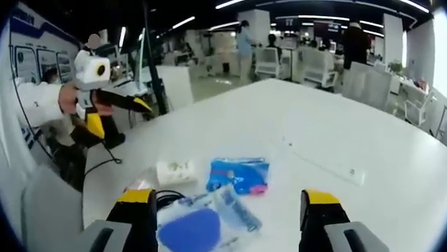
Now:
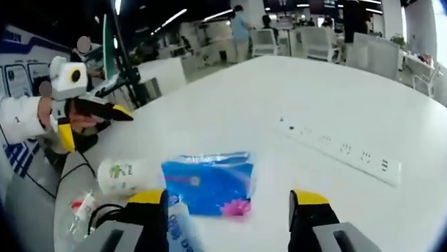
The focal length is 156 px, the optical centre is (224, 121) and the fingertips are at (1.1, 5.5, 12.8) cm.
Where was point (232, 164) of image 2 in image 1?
[256, 163]
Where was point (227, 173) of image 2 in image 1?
[253, 169]
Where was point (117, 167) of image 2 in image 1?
[174, 163]
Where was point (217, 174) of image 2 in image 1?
[246, 170]
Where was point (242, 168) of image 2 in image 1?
[262, 166]
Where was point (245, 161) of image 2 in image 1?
[263, 162]
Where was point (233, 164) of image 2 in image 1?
[256, 164]
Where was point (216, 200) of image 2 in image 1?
[246, 186]
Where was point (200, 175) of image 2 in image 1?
[234, 170]
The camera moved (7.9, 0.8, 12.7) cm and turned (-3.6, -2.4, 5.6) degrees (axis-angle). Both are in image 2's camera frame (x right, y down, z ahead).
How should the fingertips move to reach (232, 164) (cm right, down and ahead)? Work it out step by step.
In image 1: (256, 163)
Lens distortion: small
Without the rotation = (256, 163) rotated by (3.6, 2.4, -5.6) degrees = (266, 149)
Shift in x = 266 − 232 = 34 px
Pixels from centre = 266 − 224 = 42 px
Depth = (focal length × move right − pixels from centre × move ahead) / shift = (156 × 7.9 − 42 × 12.7) / 34 = (1232.4 − 533.4) / 34 = 699 / 34 = 20.6 cm
Right of the camera ≈ 1.0 cm
Down from the camera ≈ 5.8 cm
From the fingertips = (right, down, depth) − fingertips = (1.0, 5.8, 20.6) − (1.1, 5.5, 12.8) = (-0.1, 0.3, 7.8) cm
Is that point where the fingertips would close? no
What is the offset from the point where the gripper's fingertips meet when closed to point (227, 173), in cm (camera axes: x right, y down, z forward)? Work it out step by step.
In image 1: (253, 169)
Lens distortion: small
Without the rotation = (253, 169) rotated by (3.6, 2.4, -5.6) degrees = (263, 156)
Shift in x = 263 − 227 = 36 px
Pixels from centre = 263 − 224 = 39 px
Depth = (focal length × move right − pixels from centre × move ahead) / shift = (156 × 7.9 − 39 × 12.7) / 36 = (1232.4 − 495.3) / 36 = 737.1 / 36 = 20.5 cm
Right of the camera ≈ 0.4 cm
Down from the camera ≈ 7.2 cm
From the fingertips = (right, down, depth) − fingertips = (0.4, 7.2, 20.5) − (1.1, 5.5, 12.8) = (-0.7, 1.7, 7.7) cm
Is that point where the fingertips would close? no
